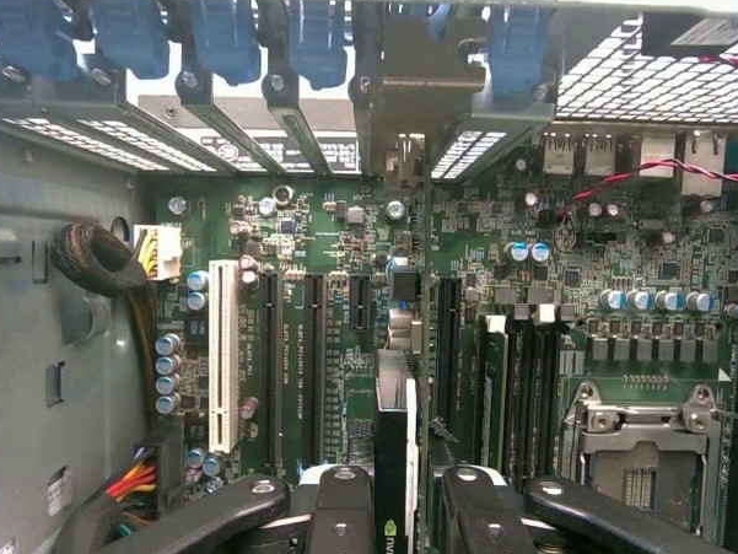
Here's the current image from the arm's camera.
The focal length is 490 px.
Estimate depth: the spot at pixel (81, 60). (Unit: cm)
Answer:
Relative to the camera, the spot at pixel (81, 60) sits at a depth of 11.1 centimetres.
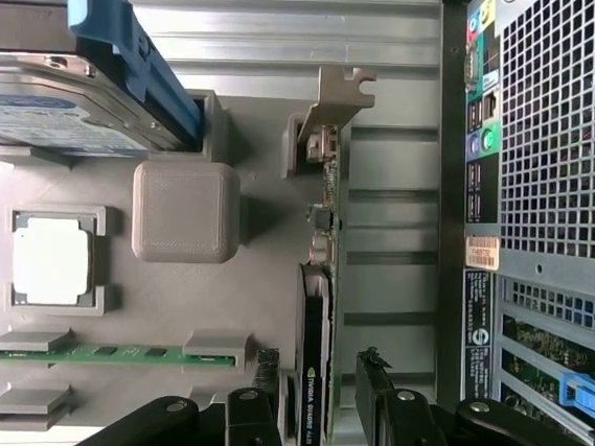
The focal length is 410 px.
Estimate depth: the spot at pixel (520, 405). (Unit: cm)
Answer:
Relative to the camera, the spot at pixel (520, 405) sits at a depth of 22.1 centimetres.
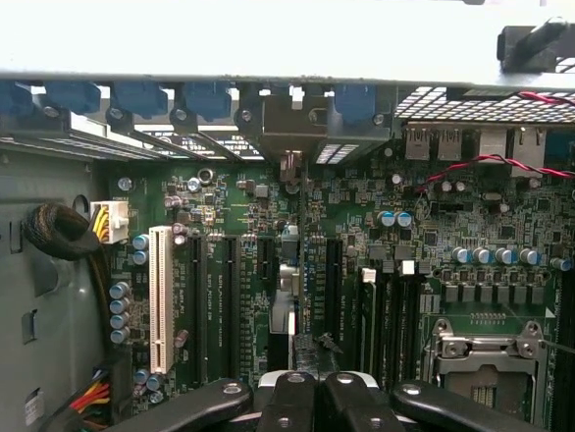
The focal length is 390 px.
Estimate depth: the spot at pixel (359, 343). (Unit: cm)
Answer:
Relative to the camera, the spot at pixel (359, 343) sits at a depth of 23.1 centimetres.
